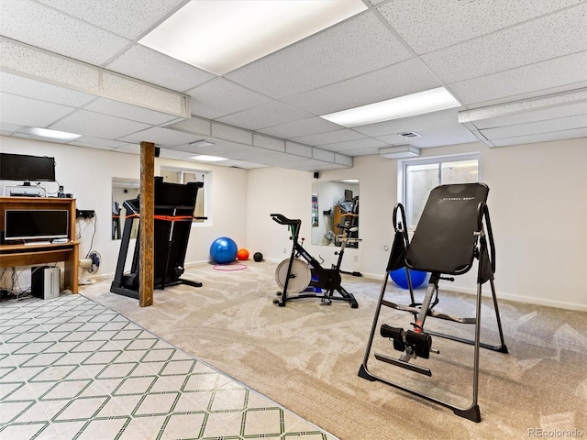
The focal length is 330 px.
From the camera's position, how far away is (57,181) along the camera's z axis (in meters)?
5.29

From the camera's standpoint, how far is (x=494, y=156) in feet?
16.4

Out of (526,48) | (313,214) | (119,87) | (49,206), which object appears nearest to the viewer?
(526,48)

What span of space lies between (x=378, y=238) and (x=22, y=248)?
5612mm

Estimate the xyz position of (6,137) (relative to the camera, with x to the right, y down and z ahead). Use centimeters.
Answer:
(-426, -122, 484)

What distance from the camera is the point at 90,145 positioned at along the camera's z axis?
5406 mm

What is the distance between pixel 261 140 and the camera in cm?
470

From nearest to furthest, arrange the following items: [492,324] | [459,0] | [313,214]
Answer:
[459,0] → [492,324] → [313,214]

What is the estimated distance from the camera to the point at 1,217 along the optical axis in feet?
14.9

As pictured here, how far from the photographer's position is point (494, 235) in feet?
16.6

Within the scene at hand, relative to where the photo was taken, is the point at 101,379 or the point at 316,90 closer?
the point at 101,379

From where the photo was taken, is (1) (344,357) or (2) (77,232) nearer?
(1) (344,357)

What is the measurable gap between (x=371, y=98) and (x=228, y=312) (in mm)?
2956

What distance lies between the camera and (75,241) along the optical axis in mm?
5008

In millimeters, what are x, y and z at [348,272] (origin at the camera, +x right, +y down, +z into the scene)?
(1133, 1077, 6660)

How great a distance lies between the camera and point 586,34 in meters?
1.93

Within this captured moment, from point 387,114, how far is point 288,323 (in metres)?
2.64

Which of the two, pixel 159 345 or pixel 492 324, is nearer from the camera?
pixel 159 345

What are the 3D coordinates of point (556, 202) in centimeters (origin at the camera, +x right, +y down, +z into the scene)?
(365, -25, 453)

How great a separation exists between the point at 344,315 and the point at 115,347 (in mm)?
2476

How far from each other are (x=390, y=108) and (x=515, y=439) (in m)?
2.96

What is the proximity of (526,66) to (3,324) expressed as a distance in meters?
5.49

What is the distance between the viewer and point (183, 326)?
11.7 feet
